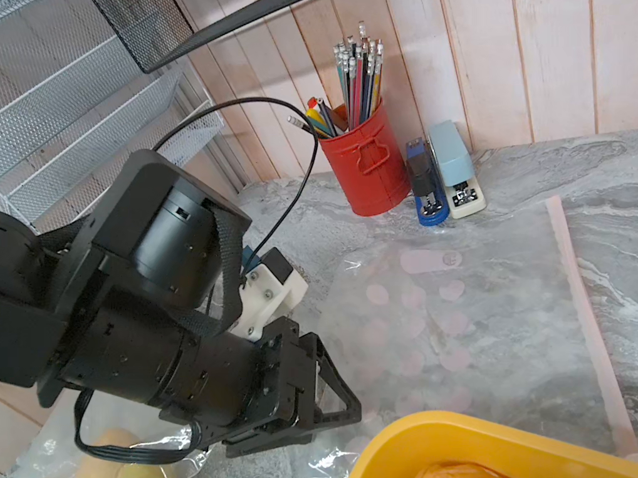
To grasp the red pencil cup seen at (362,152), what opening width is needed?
About 88 mm.

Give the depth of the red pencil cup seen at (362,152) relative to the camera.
Somewhere near 517 mm.

